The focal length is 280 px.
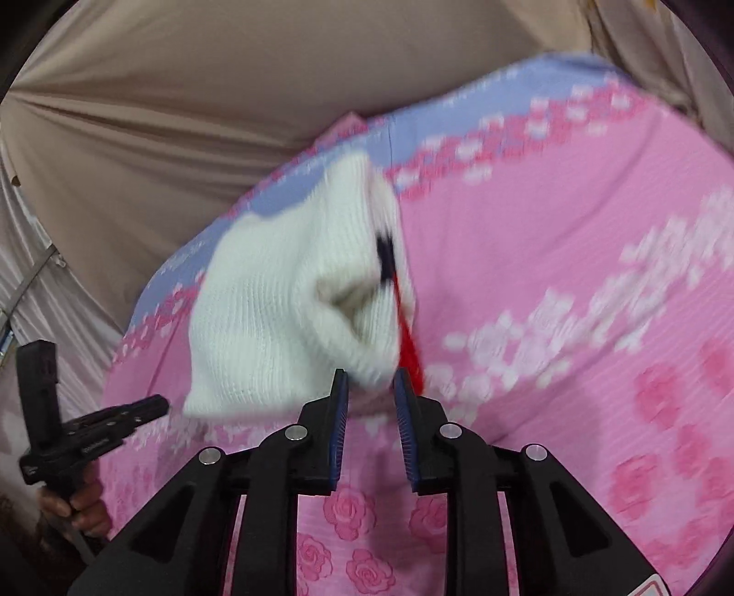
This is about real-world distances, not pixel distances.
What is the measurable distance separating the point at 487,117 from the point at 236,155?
0.532 metres

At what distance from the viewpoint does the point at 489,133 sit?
0.963 feet

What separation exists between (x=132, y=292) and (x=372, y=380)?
3.297 ft

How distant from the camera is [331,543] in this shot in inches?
5.21

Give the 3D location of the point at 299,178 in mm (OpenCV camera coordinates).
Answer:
(-127, -231, 464)

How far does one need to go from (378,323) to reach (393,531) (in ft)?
0.406

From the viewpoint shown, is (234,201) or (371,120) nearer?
(371,120)

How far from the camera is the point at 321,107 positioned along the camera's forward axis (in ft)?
1.501

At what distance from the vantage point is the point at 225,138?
48.7cm

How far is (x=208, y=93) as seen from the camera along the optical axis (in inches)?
14.92

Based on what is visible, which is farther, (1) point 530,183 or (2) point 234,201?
(2) point 234,201

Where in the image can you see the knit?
(275, 312)

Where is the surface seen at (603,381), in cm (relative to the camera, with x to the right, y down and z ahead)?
(12.9, 4.2, 11.2)

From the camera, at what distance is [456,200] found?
0.259m

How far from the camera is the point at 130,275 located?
0.683m

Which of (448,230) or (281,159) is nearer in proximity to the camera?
(448,230)

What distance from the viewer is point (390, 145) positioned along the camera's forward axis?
0.385 metres

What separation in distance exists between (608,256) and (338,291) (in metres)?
0.189
